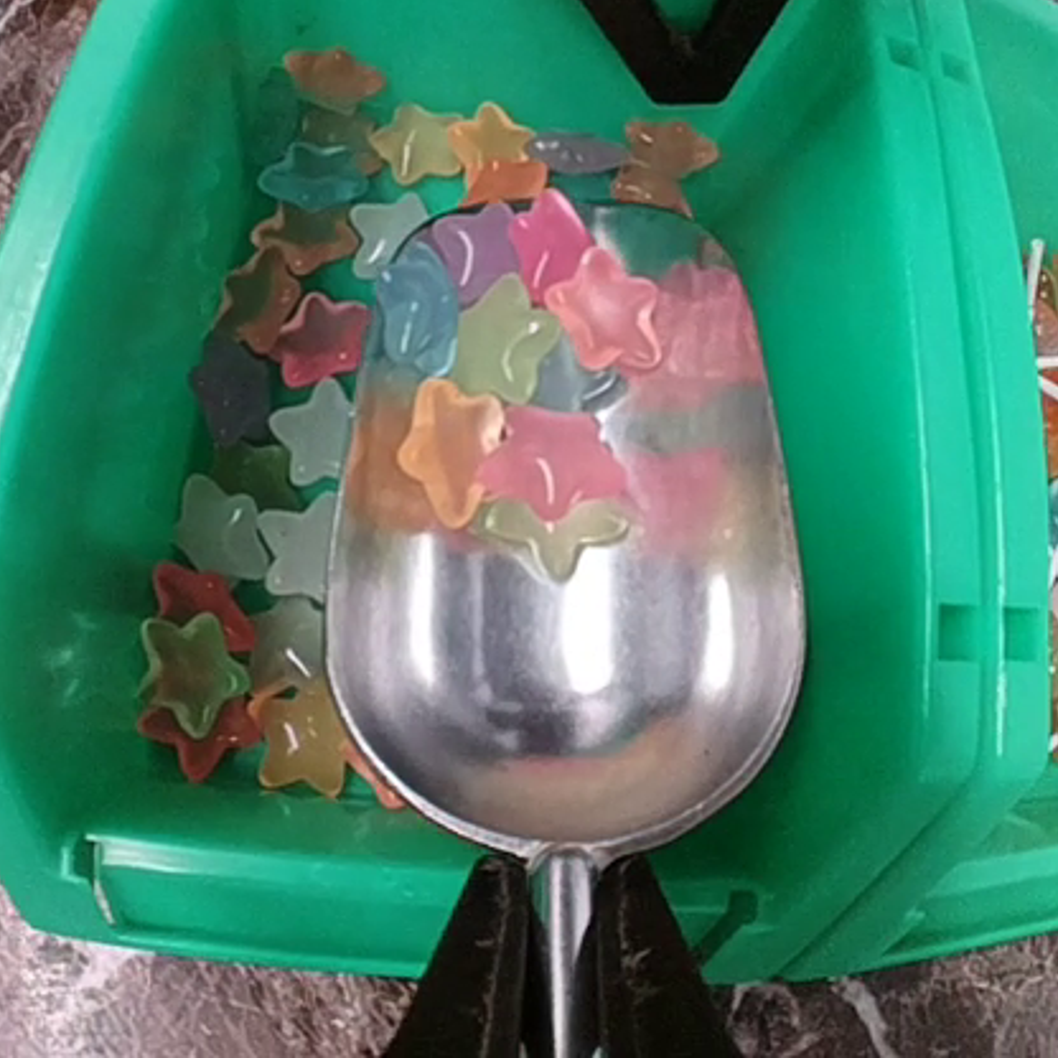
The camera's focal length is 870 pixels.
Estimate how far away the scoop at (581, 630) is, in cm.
10.7
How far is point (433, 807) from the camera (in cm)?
9.2
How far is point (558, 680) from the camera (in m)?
0.100
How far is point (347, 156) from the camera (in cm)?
16.6
